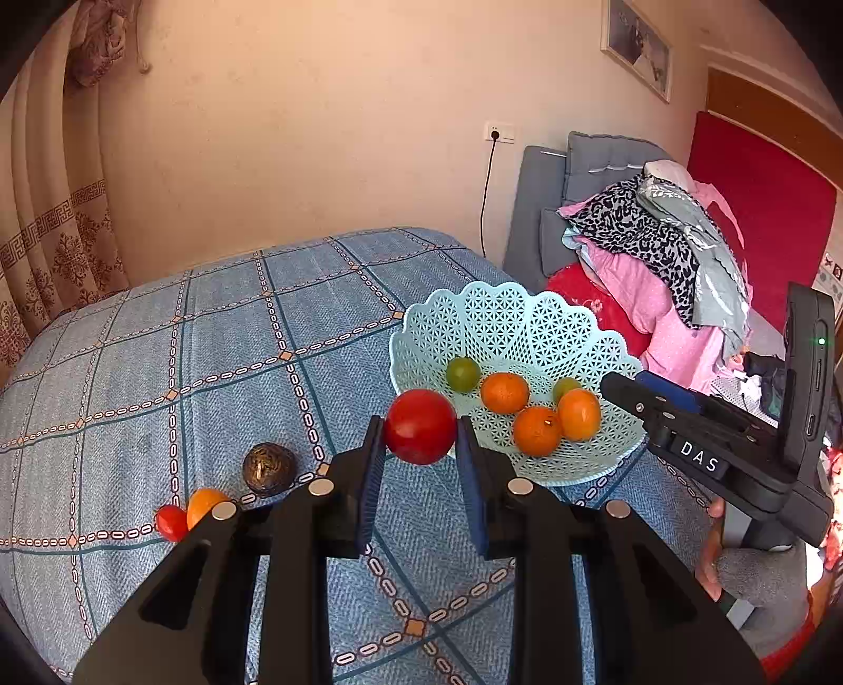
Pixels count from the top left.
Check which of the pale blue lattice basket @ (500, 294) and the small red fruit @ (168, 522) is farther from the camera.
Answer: the pale blue lattice basket
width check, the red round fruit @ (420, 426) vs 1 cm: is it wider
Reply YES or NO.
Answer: YES
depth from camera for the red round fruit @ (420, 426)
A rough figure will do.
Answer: 11 cm
